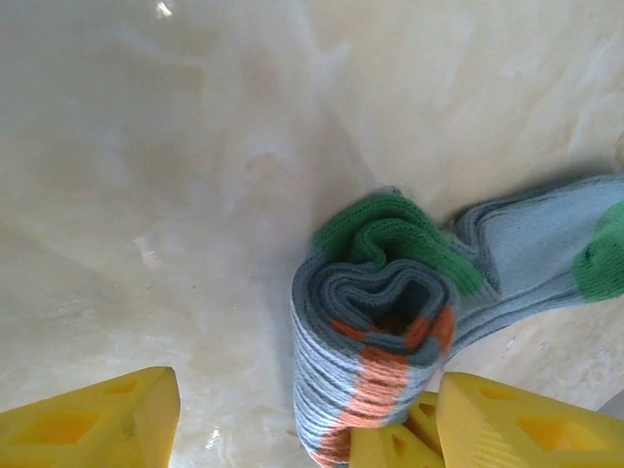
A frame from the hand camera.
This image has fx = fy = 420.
Estimate the distance from the camera to the point at 549,425. Report lengths in meters. Just the number.
Answer: 0.07
How far apart, point to point, are the point at 518,227 and the point at 549,425, in meters? Just the number.
Answer: 0.09
Estimate how far from the lens the point at 6,263 is. Report lengths in meters. Just the number.
Answer: 0.08
what depth is the point at 518,227 at
Report lengths in meters. Just the number.
Answer: 0.15
